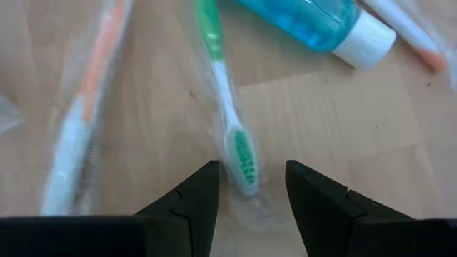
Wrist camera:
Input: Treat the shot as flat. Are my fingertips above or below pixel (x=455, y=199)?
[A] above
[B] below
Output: A
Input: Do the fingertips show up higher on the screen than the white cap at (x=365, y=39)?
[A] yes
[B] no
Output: B
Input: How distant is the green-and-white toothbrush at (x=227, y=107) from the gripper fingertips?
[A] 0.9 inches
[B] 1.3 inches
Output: B
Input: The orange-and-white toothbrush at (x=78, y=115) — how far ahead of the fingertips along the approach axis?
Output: 0.4 inches
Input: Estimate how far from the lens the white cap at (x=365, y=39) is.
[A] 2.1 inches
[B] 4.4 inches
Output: B
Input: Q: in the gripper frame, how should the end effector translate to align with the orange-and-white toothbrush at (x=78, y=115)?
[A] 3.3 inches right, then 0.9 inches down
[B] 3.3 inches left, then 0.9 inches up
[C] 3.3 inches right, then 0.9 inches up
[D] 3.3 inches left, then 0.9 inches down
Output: B
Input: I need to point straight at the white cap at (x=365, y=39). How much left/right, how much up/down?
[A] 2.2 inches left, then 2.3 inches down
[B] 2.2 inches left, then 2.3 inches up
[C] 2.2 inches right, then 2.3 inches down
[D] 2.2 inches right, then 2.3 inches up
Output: D
